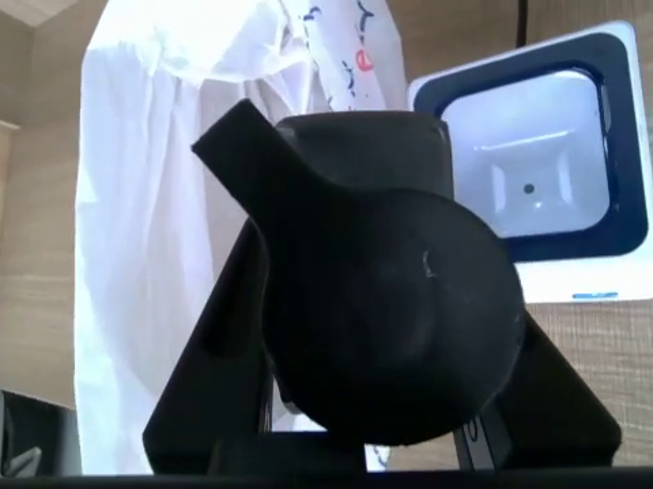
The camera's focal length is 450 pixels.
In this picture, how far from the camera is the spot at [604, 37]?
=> About 19 centimeters.
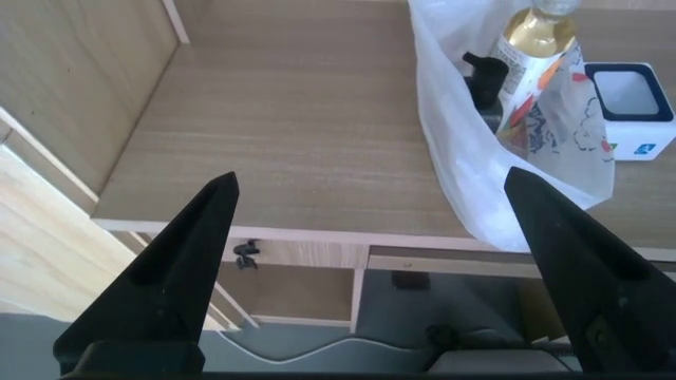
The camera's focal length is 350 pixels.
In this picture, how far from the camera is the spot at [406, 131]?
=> About 47 centimeters.
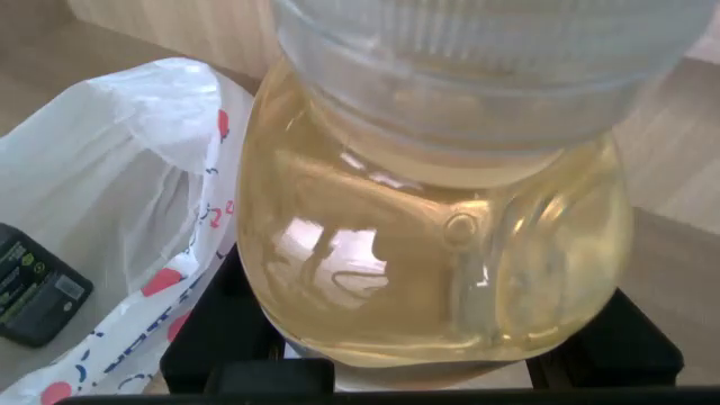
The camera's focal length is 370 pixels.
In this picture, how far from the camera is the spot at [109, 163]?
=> About 35 centimeters.
